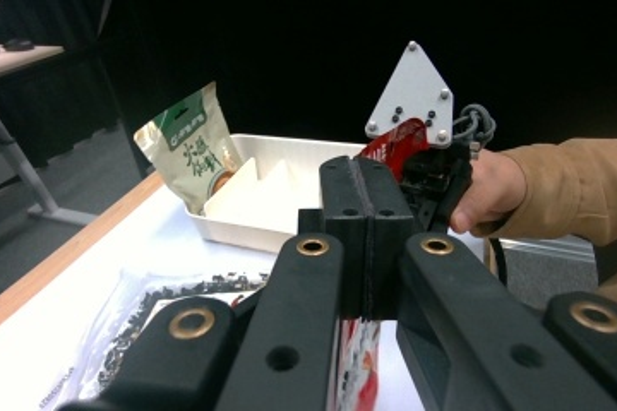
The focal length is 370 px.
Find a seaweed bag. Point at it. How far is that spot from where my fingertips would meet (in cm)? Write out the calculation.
Where the fingertips would meet: pixel (343, 189), depth: about 10.8 cm
Seaweed bag: pixel (184, 141), depth: about 45.7 cm
Ahead = object depth - fingertip depth = 45.7 - 10.8 = 34.9 cm
Right of the fingertips: about -18.1 cm
Down from the fingertips: about -7.5 cm
Total distance = sqrt(ahead^2 + right^2 + down^2) = sqrt(34.9^2 + (-18.1)^2 + (-7.5)^2) = 40.0 cm
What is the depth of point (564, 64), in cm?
91.4
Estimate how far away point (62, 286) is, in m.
0.455
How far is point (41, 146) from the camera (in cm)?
213.4
